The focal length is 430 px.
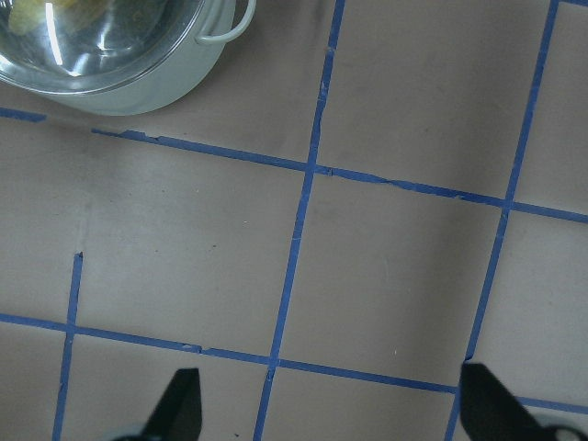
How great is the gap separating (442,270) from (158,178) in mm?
348

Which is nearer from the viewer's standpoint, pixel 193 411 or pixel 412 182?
pixel 193 411

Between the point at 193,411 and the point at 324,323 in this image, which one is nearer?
the point at 193,411

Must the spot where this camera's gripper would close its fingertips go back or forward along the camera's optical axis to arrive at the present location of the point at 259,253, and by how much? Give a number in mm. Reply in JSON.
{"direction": "forward", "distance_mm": 339}

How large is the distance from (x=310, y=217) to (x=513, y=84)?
273mm

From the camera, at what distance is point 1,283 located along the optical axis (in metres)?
0.496

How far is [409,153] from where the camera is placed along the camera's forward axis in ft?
1.604

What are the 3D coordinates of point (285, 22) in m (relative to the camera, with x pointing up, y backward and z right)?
(0.216, -0.467, -0.012)

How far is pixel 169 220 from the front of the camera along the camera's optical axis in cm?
49.2

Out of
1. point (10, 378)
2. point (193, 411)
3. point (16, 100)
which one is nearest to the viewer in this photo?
point (193, 411)

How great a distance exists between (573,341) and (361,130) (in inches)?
14.56

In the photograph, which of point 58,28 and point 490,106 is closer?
point 58,28

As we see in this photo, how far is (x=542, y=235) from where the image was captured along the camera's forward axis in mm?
506

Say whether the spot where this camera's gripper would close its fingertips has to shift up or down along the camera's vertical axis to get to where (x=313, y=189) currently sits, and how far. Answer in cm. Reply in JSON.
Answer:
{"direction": "up", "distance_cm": 9.3}

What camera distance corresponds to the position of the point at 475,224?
0.502 m

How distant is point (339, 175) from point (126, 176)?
24.2 cm

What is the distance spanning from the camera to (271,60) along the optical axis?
47.1 centimetres

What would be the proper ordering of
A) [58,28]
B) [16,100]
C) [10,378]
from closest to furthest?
1. [58,28]
2. [16,100]
3. [10,378]

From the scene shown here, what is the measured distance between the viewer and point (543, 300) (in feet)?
1.695

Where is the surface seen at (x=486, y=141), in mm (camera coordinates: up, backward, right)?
(90, -489, 218)

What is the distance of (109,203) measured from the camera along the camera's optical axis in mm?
487

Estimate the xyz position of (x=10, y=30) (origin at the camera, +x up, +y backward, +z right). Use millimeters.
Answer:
(170, -379, -256)

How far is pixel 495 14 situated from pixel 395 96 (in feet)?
0.462

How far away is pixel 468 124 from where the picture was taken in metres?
0.486

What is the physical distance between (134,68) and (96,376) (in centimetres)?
37.0

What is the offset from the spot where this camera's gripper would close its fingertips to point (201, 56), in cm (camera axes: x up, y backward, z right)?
(21.3, -24.5, -10.1)

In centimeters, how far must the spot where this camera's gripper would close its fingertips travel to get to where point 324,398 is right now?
40.0
